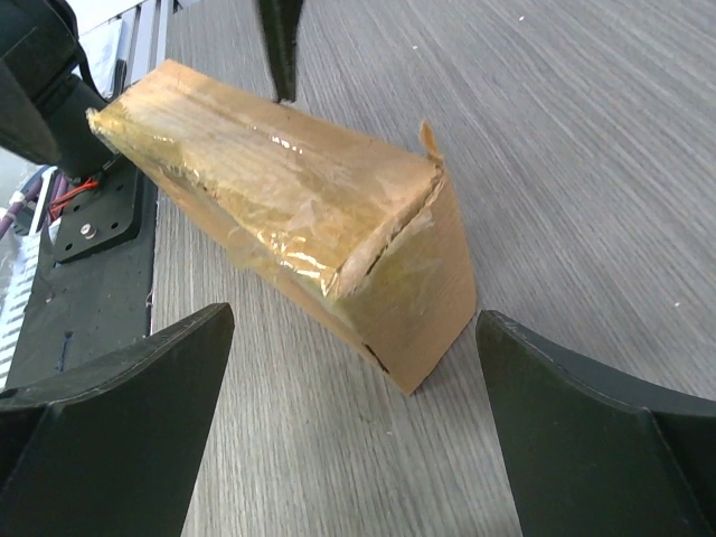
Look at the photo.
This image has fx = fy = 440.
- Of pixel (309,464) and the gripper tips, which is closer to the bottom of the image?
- pixel (309,464)
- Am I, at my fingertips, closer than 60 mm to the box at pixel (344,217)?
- yes
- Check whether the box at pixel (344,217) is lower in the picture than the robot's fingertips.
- no
